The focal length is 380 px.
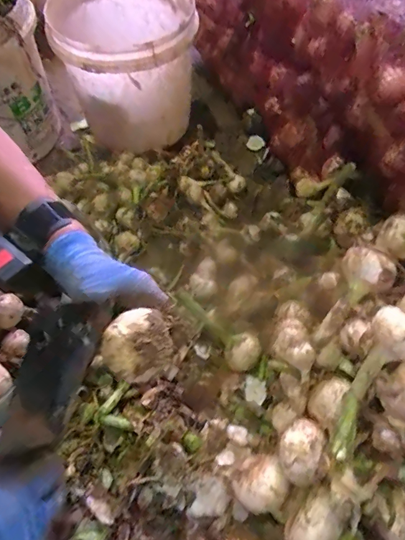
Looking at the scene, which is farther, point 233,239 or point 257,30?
point 257,30

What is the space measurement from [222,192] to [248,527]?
50.3 centimetres

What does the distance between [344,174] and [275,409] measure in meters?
0.370

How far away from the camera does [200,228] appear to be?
641 millimetres

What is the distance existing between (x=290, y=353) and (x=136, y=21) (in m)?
0.724

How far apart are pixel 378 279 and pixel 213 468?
0.936ft

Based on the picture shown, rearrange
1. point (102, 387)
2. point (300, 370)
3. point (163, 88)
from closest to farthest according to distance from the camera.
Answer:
point (300, 370), point (102, 387), point (163, 88)

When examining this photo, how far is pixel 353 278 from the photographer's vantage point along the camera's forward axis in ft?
1.404

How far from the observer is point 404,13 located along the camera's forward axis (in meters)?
0.465

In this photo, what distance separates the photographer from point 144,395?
1.619 ft

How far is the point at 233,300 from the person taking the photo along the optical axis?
1.803ft

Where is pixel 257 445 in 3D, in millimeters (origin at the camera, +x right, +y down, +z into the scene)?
(69, 217, 475)

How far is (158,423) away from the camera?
1.527 ft

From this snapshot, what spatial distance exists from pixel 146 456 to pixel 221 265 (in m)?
0.293

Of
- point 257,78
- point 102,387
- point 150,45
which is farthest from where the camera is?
point 257,78

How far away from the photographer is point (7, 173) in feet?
1.155

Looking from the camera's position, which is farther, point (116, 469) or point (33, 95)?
point (33, 95)

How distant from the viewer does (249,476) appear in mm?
405

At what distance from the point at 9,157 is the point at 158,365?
24.3cm

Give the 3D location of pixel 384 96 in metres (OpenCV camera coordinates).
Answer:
(0.231, -0.221, 0.474)

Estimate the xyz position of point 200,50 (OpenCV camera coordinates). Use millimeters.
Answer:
(-5, -502, 851)

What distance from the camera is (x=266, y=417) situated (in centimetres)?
50.7
